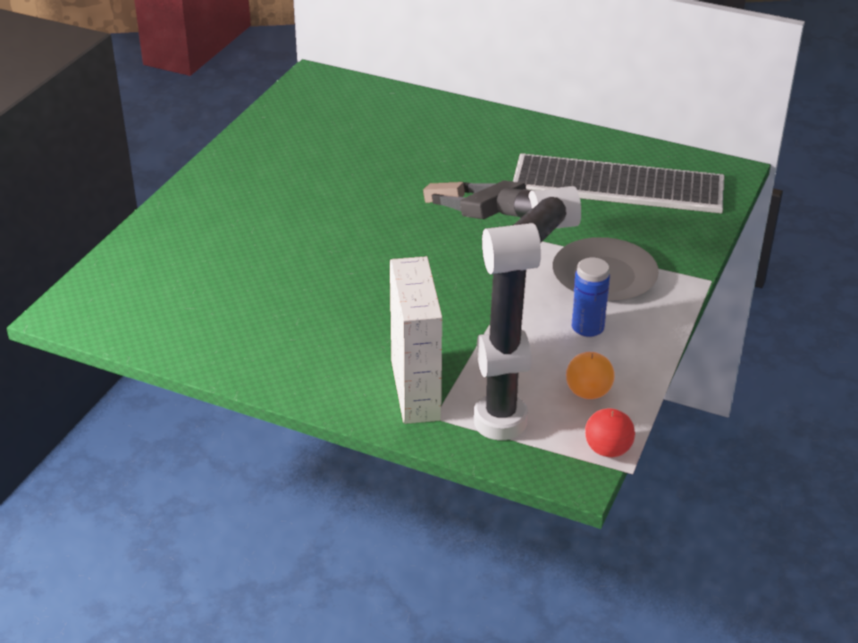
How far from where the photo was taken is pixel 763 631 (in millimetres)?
2936

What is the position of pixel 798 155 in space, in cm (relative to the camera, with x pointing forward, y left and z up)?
(441.7, -117.5, 52.7)

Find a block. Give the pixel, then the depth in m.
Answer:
[444,190], 2.549 m

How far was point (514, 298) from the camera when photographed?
214.3 centimetres

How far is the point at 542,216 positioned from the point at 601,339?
390mm

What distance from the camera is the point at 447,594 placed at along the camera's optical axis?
9.880ft

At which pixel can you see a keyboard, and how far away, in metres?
(624, 182), 2.907 metres

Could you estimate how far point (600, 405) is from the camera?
2.388 metres

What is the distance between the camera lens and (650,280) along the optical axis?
8.665 ft

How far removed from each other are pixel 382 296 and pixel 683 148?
0.838 meters

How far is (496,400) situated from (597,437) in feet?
0.577

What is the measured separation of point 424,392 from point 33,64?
4.220ft

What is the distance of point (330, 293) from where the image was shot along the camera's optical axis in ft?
8.638

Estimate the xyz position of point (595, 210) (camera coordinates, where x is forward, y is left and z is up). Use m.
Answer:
(2.856, -0.343, 0.229)

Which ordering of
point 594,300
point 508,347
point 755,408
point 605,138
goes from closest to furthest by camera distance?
point 508,347, point 594,300, point 605,138, point 755,408

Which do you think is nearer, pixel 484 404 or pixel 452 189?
pixel 484 404

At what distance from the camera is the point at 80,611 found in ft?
9.746

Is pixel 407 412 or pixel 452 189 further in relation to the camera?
pixel 452 189

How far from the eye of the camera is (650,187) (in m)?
2.891
